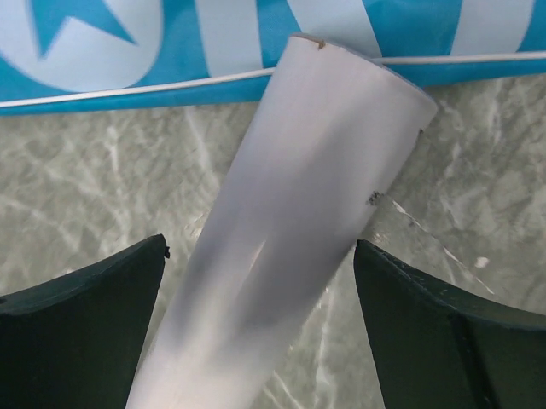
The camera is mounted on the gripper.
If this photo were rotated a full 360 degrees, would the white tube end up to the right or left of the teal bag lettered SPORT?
right
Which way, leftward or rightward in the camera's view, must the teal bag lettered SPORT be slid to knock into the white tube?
rightward
